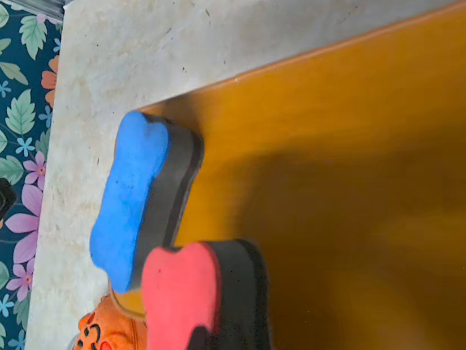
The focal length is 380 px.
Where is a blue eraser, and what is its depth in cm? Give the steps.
Position in the image: (156, 150)
Edge pixels: (112, 287), (166, 123)
Size in pixels = sqrt((166 - 112)^2 + (287 - 123)^2) = 173 px
True size ≈ 7.5 cm
Depth = focal length * true size / size in pixels = 380 * 7.5 / 173 = 16.5 cm
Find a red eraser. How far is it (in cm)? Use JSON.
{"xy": [179, 273], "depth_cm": 9.9}
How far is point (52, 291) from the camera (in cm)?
54.1
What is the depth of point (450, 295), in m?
0.095
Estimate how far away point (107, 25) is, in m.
0.563
